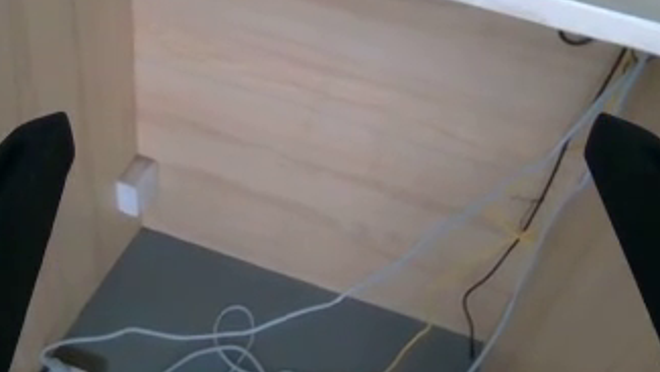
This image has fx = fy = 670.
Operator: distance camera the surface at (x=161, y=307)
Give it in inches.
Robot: 49.8 in
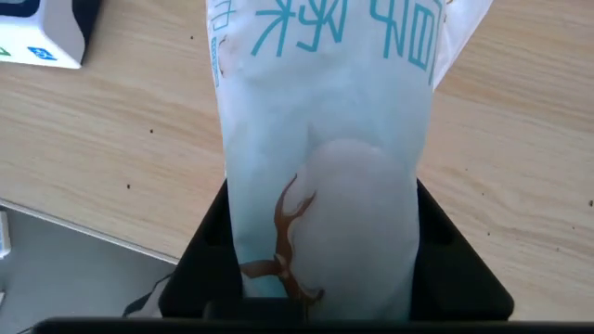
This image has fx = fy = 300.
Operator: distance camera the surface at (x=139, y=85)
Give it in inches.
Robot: 10.6 in
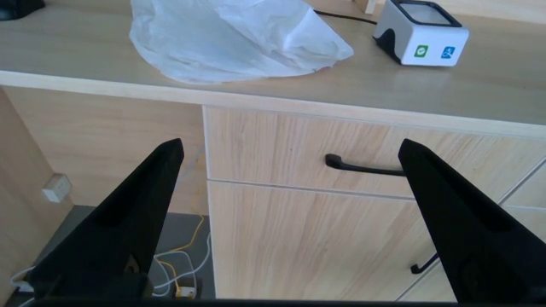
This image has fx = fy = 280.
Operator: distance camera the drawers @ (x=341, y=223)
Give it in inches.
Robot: 18.3 in
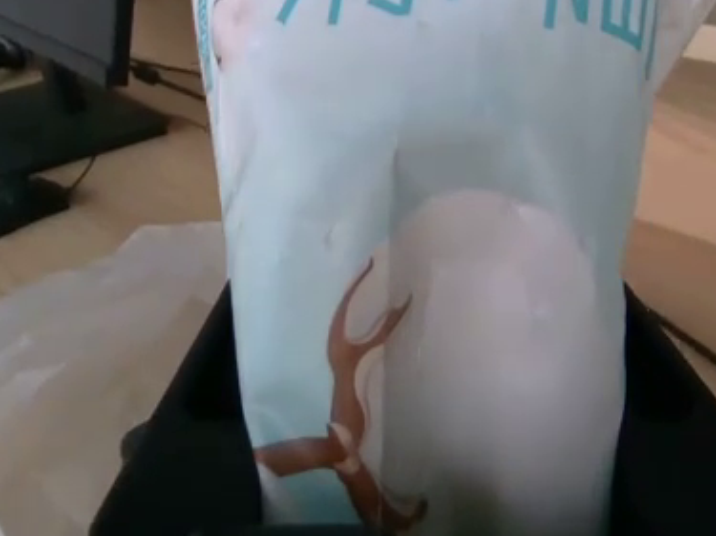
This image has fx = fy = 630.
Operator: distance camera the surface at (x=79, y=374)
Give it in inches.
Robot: 10.6 in
